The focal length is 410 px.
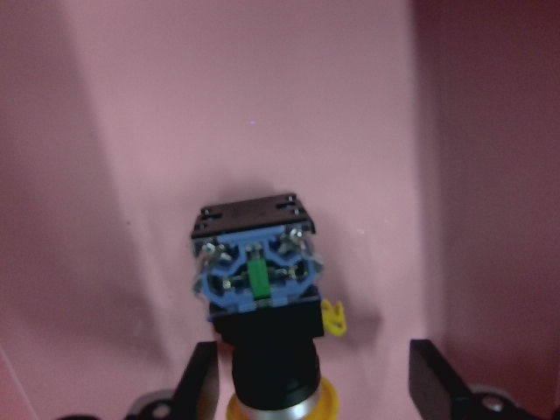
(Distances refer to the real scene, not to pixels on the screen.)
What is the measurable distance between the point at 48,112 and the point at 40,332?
0.079 meters

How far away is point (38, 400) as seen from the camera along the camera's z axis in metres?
0.155

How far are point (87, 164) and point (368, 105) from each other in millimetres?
90

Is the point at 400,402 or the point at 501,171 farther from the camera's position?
the point at 400,402

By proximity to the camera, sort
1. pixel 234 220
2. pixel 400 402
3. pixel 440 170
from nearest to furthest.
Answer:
pixel 234 220
pixel 440 170
pixel 400 402

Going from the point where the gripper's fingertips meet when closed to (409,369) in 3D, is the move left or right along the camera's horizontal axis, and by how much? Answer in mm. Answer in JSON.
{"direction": "right", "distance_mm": 36}

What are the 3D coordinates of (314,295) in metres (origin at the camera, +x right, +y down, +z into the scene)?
(0.010, 0.024, 0.118)

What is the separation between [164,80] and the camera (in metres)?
0.120

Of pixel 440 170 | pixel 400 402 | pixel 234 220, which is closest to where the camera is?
pixel 234 220

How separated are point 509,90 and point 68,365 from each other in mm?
181

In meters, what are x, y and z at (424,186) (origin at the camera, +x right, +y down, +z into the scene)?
(0.049, -0.008, 0.139)

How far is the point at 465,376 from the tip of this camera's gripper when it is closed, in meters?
0.066

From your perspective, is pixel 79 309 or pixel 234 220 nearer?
pixel 234 220

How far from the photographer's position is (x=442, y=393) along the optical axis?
0.120 metres

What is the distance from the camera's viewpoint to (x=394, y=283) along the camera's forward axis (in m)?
0.151

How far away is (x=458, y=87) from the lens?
5.04 inches

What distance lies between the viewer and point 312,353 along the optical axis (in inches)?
5.11

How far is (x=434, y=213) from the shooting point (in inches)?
5.61

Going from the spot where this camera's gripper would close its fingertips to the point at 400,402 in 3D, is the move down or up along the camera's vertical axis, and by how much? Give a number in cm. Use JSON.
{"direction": "down", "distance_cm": 2.3}

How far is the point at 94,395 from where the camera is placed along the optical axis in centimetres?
15.6

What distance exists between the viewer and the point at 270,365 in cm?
12.3

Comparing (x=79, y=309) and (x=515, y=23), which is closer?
(x=515, y=23)

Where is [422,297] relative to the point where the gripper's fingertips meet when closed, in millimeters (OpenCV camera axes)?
(41, -25, -6)

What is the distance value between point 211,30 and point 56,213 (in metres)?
0.075

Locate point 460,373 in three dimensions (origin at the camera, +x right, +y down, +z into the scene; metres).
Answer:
(0.075, 0.067, 0.168)

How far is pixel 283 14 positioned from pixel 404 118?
4.9 centimetres
